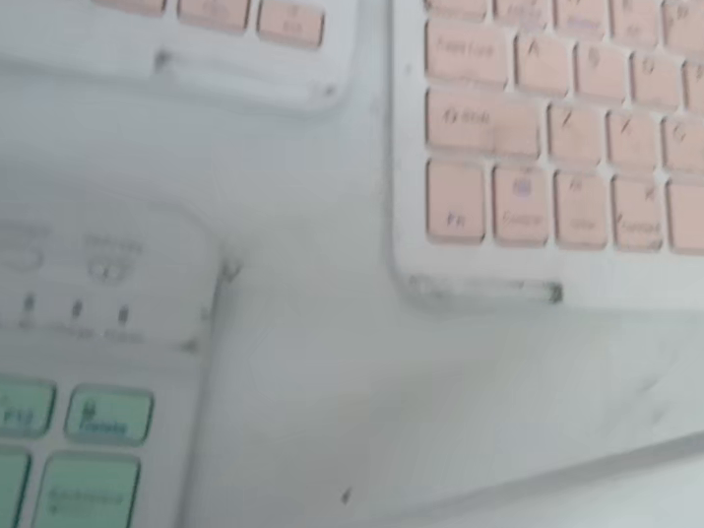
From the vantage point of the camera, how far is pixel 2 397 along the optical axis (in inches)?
5.56

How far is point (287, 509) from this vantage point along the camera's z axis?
144 millimetres

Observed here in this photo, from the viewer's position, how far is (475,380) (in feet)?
0.498

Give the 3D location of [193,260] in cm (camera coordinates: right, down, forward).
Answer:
(-3.0, 0.0, 15.0)

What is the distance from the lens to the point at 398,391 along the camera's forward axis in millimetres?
150

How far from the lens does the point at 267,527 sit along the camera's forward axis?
14.3 cm

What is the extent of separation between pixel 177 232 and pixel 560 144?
9.0 cm

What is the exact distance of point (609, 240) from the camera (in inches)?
6.30

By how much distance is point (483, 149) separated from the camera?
0.158 meters

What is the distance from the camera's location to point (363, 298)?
15.3 centimetres

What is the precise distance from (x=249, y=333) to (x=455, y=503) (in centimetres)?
5.7

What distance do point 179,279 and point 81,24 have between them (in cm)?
5.3

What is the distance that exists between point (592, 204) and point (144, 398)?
107 millimetres

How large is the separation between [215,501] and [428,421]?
0.045 m

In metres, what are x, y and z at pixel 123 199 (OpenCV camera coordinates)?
(-0.043, -0.012, 0.150)

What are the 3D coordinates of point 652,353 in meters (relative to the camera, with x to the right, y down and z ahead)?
(0.077, 0.022, 0.157)

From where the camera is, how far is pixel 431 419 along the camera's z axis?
0.149m
